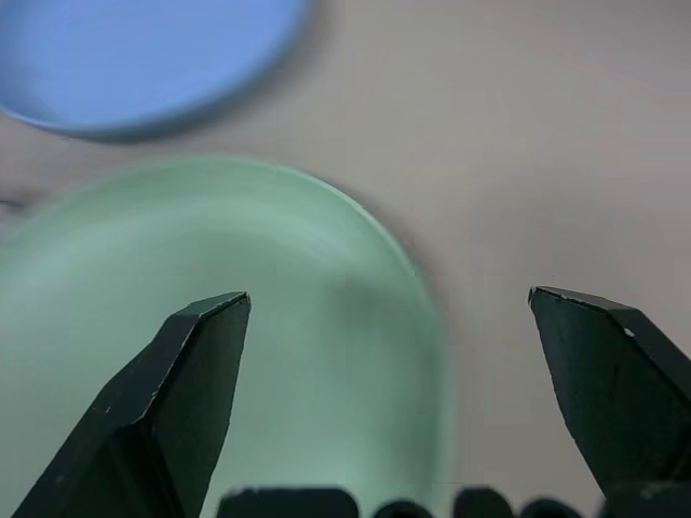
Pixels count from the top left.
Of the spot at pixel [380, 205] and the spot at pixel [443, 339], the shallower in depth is the spot at pixel [443, 339].
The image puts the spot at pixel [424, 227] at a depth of 17 cm.
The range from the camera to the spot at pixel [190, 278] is 17 cm.
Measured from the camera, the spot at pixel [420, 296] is 15 cm away.
